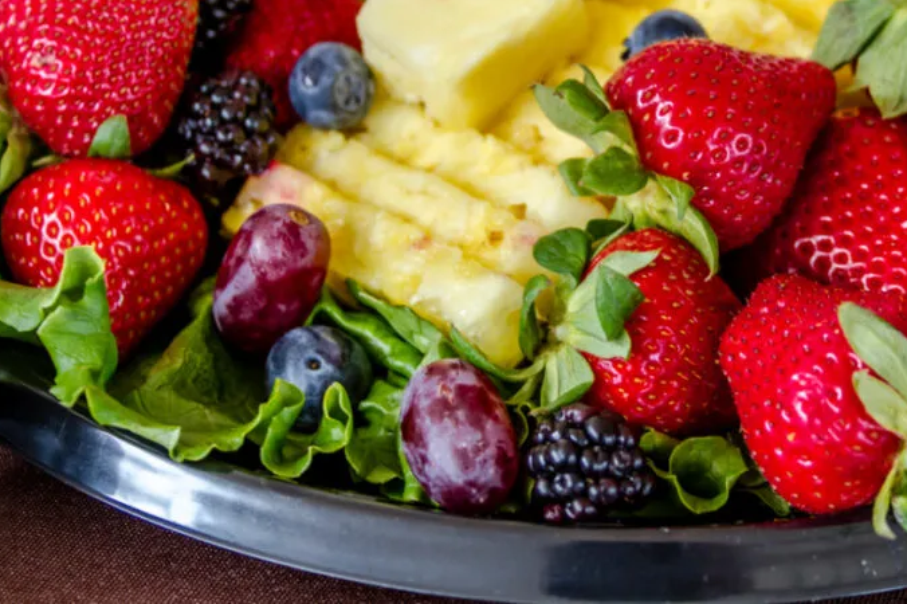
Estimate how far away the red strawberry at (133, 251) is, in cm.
49.2
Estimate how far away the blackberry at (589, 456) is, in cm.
46.5
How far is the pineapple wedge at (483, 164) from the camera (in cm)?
51.8
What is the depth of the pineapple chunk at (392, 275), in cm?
50.1
